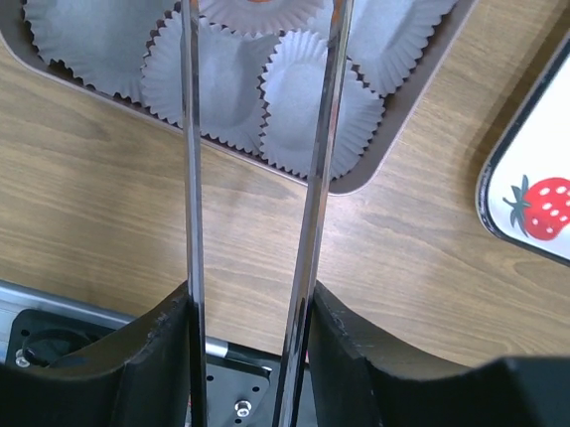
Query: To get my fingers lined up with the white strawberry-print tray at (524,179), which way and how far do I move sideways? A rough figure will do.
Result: 187 millimetres to the right
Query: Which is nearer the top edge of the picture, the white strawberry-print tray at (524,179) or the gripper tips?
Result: the white strawberry-print tray at (524,179)
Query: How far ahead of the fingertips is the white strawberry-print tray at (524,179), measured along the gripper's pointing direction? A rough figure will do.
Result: 118 millimetres
